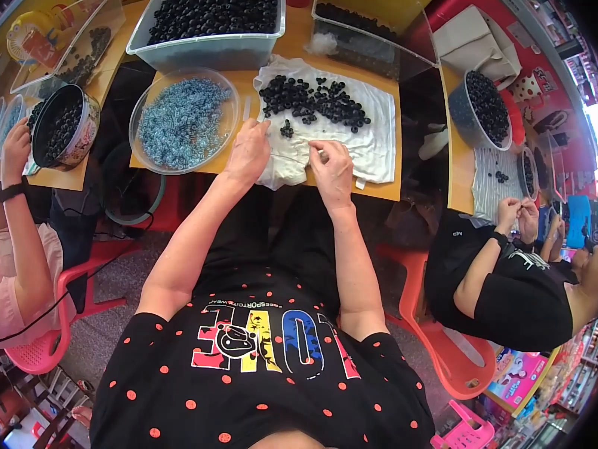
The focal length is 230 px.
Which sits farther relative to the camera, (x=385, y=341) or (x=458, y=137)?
(x=458, y=137)

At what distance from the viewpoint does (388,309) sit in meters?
1.07

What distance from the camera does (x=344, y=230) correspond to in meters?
0.40

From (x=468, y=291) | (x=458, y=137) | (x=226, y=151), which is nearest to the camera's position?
(x=226, y=151)

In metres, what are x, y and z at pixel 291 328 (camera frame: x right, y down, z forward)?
(-0.008, 0.133, 0.274)

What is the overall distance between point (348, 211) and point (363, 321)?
195 mm

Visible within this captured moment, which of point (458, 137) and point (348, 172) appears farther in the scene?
point (458, 137)

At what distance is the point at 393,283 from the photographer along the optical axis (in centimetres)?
100.9

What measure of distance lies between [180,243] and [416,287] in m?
0.76

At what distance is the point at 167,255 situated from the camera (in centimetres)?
30.7

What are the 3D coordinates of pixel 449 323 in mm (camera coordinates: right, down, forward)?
(439, 282, 515)

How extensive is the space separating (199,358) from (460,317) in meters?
0.60

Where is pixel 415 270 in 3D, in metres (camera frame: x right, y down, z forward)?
(0.432, 0.168, 0.764)

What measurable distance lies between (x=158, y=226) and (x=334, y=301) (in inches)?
21.12

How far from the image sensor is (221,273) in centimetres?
42.2

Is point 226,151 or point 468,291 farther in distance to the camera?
point 468,291

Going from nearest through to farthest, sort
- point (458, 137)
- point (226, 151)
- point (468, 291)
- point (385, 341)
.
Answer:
1. point (385, 341)
2. point (226, 151)
3. point (468, 291)
4. point (458, 137)

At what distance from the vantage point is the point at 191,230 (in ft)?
1.04

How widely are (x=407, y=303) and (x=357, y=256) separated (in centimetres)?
50.4

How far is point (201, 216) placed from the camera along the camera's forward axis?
0.33 metres

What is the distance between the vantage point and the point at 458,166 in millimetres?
475

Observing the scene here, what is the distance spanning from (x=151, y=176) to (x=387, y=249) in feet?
3.30

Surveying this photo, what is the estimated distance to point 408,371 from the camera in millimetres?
229
